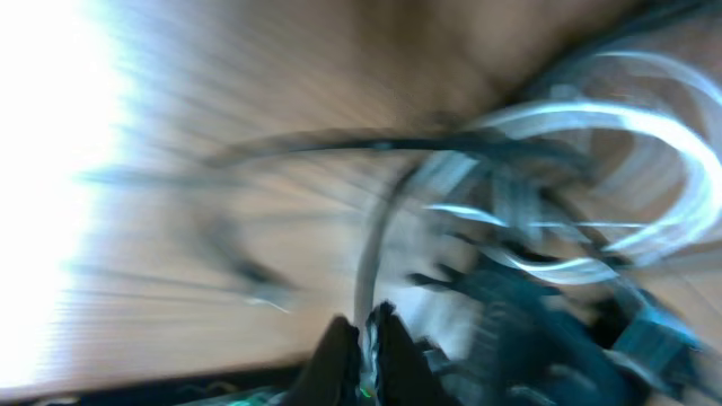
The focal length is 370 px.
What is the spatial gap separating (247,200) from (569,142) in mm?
161

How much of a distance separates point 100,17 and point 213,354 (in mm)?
244

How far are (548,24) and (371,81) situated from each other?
0.075 metres

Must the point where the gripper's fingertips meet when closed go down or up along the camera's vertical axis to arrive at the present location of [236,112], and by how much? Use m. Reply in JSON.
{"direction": "up", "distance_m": 0.064}

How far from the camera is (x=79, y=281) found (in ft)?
0.510

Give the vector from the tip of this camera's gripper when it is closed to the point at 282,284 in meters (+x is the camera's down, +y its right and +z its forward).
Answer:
(0.017, -0.049, 0.130)

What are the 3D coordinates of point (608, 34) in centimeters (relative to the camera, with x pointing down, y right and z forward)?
(-7.4, 10.7, 15.9)

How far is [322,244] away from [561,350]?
125 millimetres

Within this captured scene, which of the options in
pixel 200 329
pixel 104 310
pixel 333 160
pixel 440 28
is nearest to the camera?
pixel 440 28

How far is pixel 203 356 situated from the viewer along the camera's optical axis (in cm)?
26.5

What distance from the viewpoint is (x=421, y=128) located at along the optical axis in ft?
0.531

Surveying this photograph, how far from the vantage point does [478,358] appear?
0.504 ft

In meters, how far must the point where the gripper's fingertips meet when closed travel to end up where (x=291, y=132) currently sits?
0.078

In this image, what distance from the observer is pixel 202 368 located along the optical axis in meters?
0.282

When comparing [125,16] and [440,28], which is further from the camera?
[440,28]

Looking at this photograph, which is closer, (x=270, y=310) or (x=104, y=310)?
(x=104, y=310)

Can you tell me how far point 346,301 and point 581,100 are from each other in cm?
20.4

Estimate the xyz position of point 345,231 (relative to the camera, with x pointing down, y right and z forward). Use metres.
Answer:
(0.016, -0.010, 0.204)

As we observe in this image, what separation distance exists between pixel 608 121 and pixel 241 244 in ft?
0.633

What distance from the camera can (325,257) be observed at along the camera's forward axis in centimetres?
21.9

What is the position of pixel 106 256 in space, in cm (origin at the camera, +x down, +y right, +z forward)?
(2.2, -10.7, 15.0)

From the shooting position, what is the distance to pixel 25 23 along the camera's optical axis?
0.274 feet

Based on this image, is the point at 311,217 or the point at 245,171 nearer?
the point at 245,171

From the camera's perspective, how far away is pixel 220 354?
27.3 cm

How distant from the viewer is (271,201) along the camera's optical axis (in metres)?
0.162

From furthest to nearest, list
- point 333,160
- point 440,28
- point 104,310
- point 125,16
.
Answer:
1. point 104,310
2. point 333,160
3. point 440,28
4. point 125,16

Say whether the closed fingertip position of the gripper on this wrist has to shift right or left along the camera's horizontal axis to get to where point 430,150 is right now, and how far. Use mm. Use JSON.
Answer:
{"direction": "right", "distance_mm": 32}
